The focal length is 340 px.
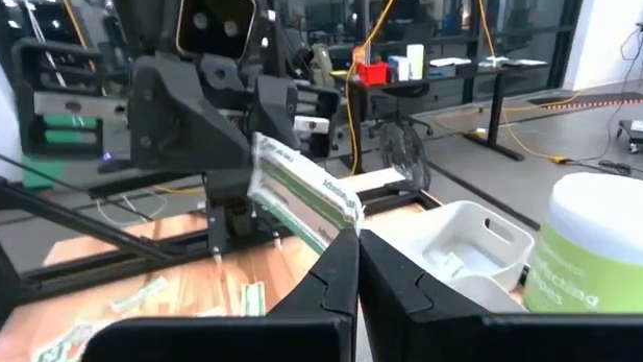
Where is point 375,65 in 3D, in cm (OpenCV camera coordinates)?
(36.2, -77.0, 224.2)

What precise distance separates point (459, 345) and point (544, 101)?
5247mm

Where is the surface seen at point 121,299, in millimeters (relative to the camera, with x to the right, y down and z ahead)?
(-309, 184, 522)

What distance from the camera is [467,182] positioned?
256.8 cm

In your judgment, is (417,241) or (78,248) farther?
(78,248)

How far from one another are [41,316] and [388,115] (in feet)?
11.337

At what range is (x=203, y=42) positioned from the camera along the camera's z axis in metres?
0.211

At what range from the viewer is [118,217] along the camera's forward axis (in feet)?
7.728

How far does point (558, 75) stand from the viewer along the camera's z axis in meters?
4.437

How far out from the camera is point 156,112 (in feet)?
0.576

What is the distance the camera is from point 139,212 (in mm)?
2385

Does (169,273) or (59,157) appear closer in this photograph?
(59,157)

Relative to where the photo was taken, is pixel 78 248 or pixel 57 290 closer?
pixel 57 290

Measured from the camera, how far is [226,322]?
35mm

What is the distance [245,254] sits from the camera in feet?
1.994

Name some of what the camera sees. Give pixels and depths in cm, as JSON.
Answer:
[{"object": "narrow pale green-white strip packet", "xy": [302, 194], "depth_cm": 13.6}]

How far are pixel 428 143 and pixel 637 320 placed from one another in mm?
3496

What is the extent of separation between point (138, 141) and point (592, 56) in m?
5.495
